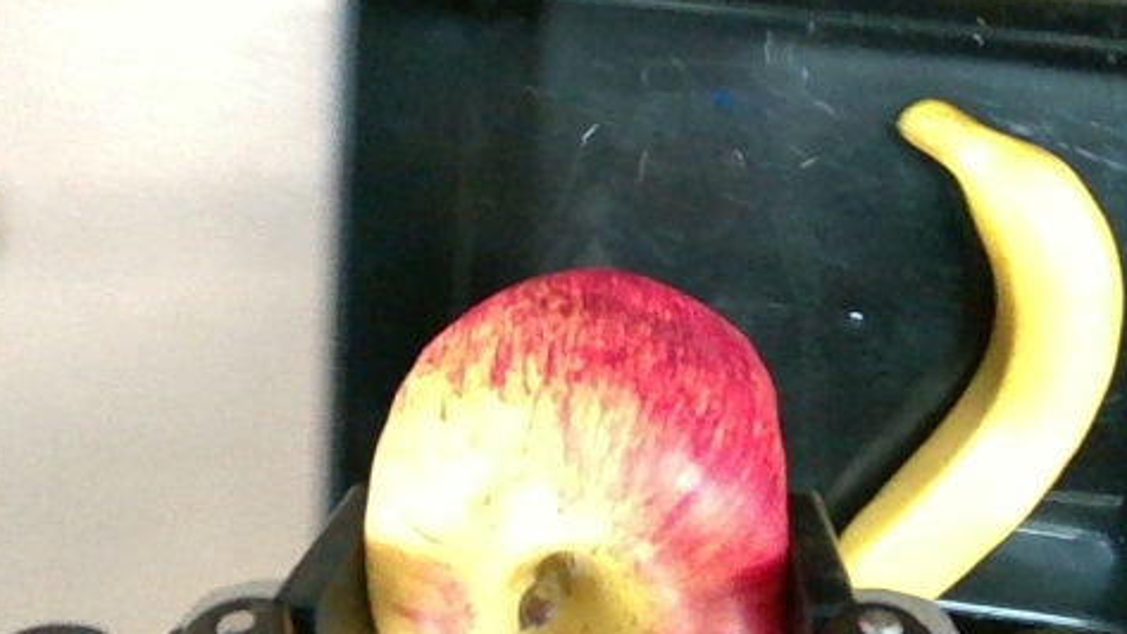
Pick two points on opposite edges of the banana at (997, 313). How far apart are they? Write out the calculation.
Real span: about 15.1 cm
Edge pixels: (962, 575), (1021, 140)
Span in the image = sqrt((1021 - 962)^2 + (575 - 140)^2) = 439 px
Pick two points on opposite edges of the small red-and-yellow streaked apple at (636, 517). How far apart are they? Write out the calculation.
Real span: about 6.1 cm
Edge pixels: (368, 517), (785, 517)
Span in the image = 785 - 368 = 417 px
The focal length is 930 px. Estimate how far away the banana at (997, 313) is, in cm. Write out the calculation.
Depth = focal length * real span / span in the image = 930 * 15.1 / 439 = 32.0 cm
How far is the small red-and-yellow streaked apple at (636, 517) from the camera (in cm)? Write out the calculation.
Depth = focal length * real span / span in the image = 930 * 6.1 / 417 = 13.6 cm
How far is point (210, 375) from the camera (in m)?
0.379
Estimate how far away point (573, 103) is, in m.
0.343
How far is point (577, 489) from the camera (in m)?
0.125
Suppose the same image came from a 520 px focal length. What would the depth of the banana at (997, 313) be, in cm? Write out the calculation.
Depth = focal length * real span / span in the image = 520 * 15.1 / 439 = 17.9 cm
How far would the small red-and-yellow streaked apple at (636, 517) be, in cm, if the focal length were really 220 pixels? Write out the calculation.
Depth = focal length * real span / span in the image = 220 * 6.1 / 417 = 3.2 cm
